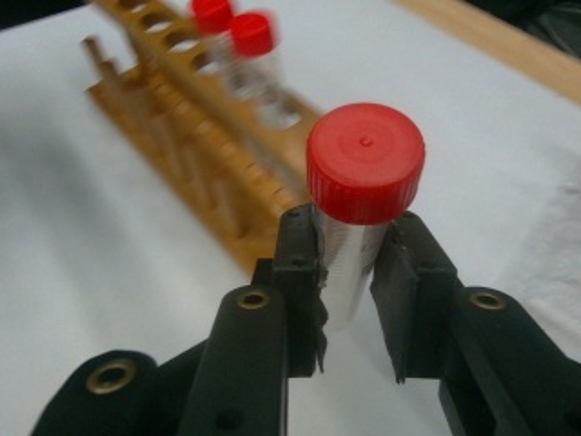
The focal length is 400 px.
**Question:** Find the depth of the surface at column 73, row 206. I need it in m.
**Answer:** Around 0.280 meters.

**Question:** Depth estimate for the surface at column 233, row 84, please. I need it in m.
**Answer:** Around 0.207 meters.

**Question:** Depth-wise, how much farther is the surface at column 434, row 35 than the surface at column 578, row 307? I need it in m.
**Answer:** Around 0.233 meters.

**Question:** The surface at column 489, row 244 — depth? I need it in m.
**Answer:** Around 0.252 meters.

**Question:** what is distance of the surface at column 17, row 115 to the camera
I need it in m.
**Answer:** Around 0.335 meters.

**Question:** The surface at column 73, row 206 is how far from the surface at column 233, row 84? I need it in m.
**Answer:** Around 0.154 meters.

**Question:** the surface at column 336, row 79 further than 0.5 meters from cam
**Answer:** No.

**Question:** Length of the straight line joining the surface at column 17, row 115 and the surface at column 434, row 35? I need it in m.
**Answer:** Around 0.388 meters.

